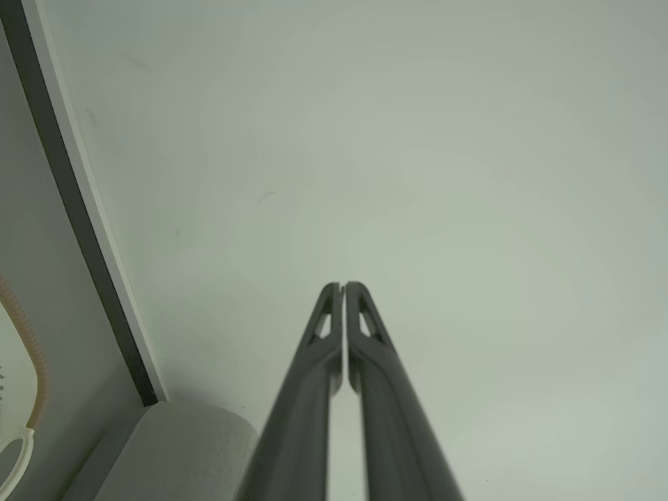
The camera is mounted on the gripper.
Input: What's the camera-distance offset of the spot at pixel (600, 203) beyond the spot at pixel (609, 69), in m? Reply in plain English.
Output: From the viewpoint, the spot at pixel (600, 203) is farther than the spot at pixel (609, 69) by approximately 0.086 m.
Input: How far away from the viewer does the spot at pixel (110, 25) sit, in m? Reply in plain English.
Output: The camera depth at the spot at pixel (110, 25) is 0.484 m.
Input: The spot at pixel (490, 194): more than 1.3 m from the lens or not? (yes/no)
Output: No
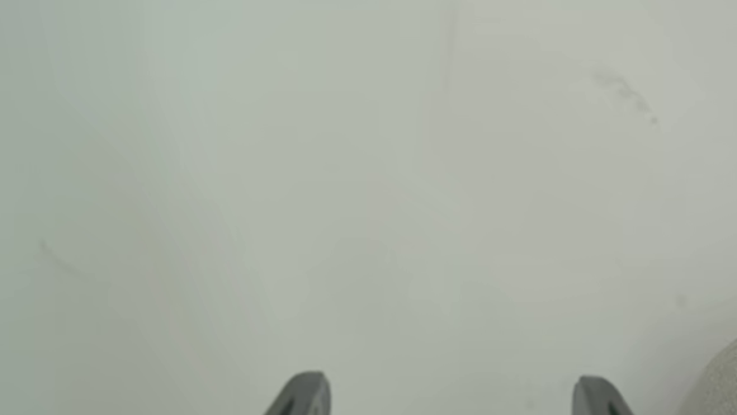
Input: How far away from the viewer does the pale wall at (282, 166) sit, in m? Reply in plain English.
Output: The camera depth at the pale wall at (282, 166) is 0.453 m.
Input: The spot at pixel (581, 217): more than 0.2 m from the lens or not? (yes/no)
Output: Yes
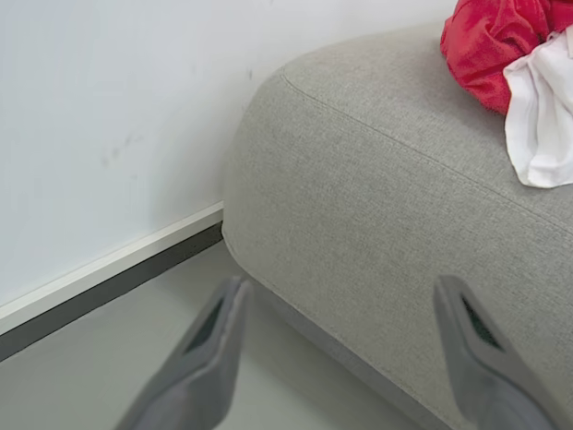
Input: How far away from the viewer does the grey seat at (532, 272) sit, in m? Reply in plain English.
Output: The camera depth at the grey seat at (532, 272) is 0.314 m.
Input: The clothing at (565, 17): more than 0.2 m from the lens or not? (yes/no)
Output: Yes
